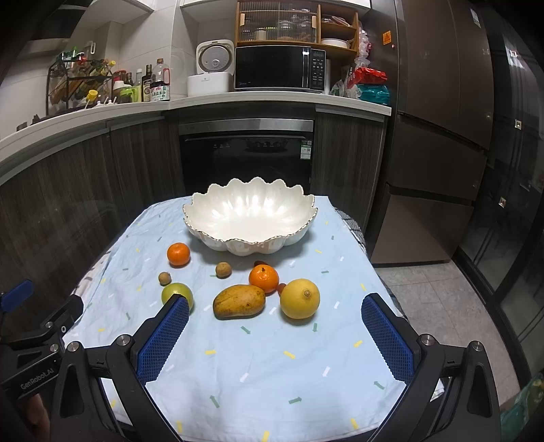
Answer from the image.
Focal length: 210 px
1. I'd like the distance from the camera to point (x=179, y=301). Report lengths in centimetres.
9.7 centimetres, roughly.
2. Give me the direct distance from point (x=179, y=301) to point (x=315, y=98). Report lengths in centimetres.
About 85.1 centimetres, straight-line.
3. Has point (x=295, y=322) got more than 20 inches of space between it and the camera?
No.
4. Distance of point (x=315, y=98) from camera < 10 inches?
No.
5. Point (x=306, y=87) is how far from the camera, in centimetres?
Point (x=306, y=87) sits about 83.0 centimetres away.
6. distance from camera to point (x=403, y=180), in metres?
Approximately 0.802 metres.
